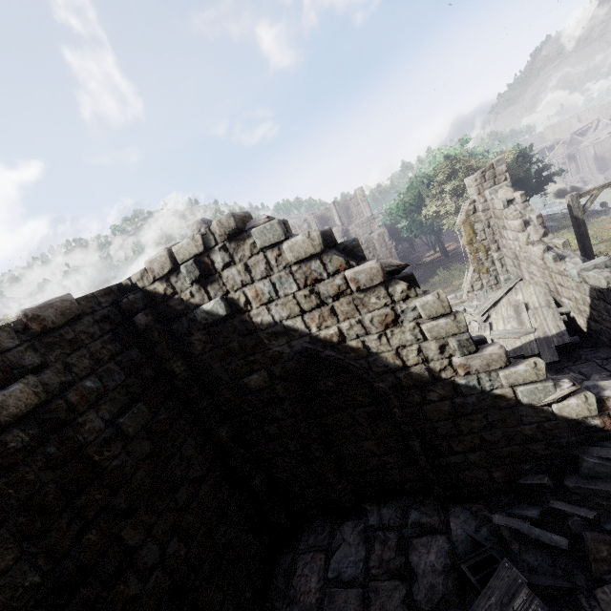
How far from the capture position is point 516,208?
10984 millimetres

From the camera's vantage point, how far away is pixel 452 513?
6.04 metres

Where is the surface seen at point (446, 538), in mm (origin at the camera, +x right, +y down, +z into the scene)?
(2618, 4340, 5680)

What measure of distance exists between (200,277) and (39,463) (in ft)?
11.1

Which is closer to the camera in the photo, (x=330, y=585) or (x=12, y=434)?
(x=12, y=434)

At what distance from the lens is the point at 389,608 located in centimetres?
515

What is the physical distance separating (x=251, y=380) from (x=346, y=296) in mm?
2598

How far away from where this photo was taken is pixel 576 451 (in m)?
5.31

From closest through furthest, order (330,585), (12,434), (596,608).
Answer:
(12,434), (596,608), (330,585)

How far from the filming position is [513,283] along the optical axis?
12.0 metres

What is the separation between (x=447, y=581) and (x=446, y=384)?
3226mm

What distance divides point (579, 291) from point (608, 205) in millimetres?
33764

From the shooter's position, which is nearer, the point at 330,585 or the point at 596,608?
the point at 596,608

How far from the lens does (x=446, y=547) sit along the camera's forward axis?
5.55 m

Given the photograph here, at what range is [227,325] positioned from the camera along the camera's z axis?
595cm

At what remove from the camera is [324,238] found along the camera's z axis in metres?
5.52

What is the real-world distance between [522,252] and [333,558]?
446 inches

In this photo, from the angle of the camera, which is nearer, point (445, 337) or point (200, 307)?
point (445, 337)

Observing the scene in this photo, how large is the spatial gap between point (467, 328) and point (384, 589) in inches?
191

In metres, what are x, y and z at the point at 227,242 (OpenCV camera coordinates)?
(-1.39, -1.12, 5.46)

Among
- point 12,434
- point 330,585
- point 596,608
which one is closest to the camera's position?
point 12,434

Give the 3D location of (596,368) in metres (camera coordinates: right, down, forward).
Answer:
(7.43, 1.62, 7.81)

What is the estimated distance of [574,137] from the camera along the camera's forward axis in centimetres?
6372
